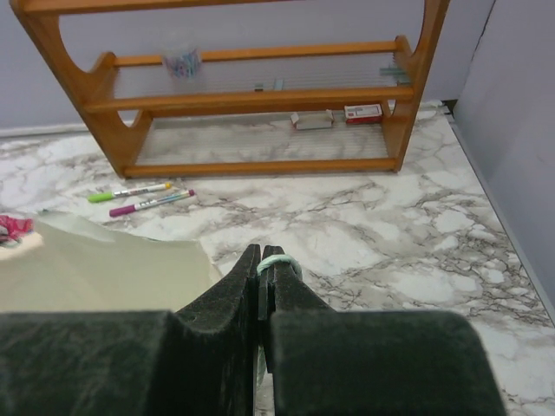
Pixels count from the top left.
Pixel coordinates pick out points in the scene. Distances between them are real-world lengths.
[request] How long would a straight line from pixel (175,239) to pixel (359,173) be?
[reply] 32.3 cm
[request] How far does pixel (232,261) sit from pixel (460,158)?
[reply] 43.0 cm
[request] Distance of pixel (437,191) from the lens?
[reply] 55.3 cm
